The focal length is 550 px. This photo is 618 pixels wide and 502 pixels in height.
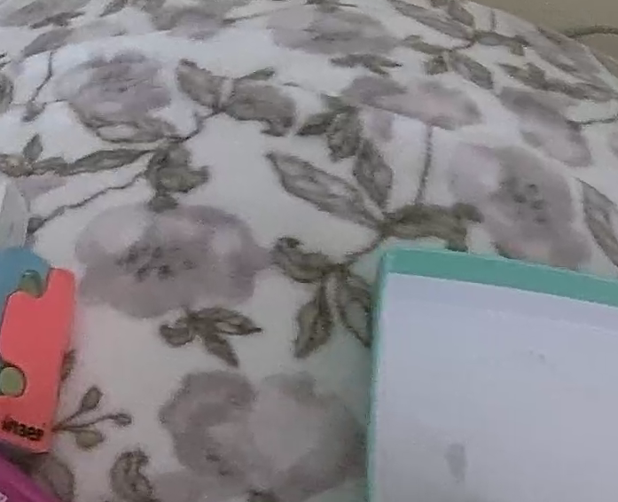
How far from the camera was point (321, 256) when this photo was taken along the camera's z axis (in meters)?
0.216

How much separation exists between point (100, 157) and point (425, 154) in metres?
0.150

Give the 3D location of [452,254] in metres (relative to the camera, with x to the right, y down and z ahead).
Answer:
(0.049, -0.001, 0.183)

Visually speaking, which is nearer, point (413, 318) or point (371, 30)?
point (413, 318)

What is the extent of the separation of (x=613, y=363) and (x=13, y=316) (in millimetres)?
226

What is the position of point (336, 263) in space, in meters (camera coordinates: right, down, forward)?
(0.011, 0.005, 0.215)

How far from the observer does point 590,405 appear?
185 millimetres

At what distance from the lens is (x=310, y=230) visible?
223 millimetres

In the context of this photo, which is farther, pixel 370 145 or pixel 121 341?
pixel 370 145

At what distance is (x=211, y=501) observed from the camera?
0.157m

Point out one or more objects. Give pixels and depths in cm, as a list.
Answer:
- cloth [231, 173]: 24.0 cm

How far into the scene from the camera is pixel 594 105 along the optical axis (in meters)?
0.310

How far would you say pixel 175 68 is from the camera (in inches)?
11.21

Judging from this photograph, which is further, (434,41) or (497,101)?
(434,41)

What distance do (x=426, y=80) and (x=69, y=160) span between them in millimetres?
192

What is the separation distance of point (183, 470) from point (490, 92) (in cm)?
25.8

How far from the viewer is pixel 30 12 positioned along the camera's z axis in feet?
1.121

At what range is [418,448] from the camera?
170mm
